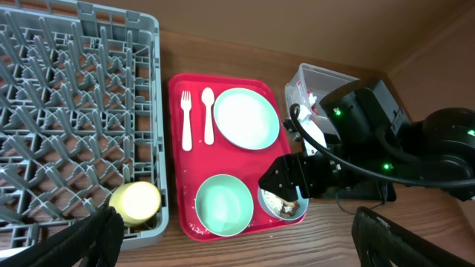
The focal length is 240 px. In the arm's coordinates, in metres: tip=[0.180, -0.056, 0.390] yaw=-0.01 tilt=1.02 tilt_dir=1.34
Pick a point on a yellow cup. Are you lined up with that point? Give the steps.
Yellow cup: at (136, 199)
Going straight down, the gripper lands at: (158, 259)
Offset right in the image ≈ -0.052 m
Offset up in the image ≈ 0.075 m
Image right, in the arm's axes = (cos(yaw), sin(yaw)) = (cos(-0.01), sin(-0.01)) = (1.000, -0.010)
Image up, in the arm's axes = (-sin(yaw), cos(yaw)) = (0.010, 1.000)
Move = offset right * image right + offset up * image up = -0.052 * (1.000, -0.010) + 0.075 * (0.010, 1.000) = (-0.051, 0.076) m
New position = tip + move = (0.180, -0.056) + (-0.051, 0.076) = (0.129, 0.020) m
Distance to move = sqrt((-0.051)^2 + 0.076^2) = 0.092 m
Lined up (within 0.02 m)? 0.092 >= 0.02, so no
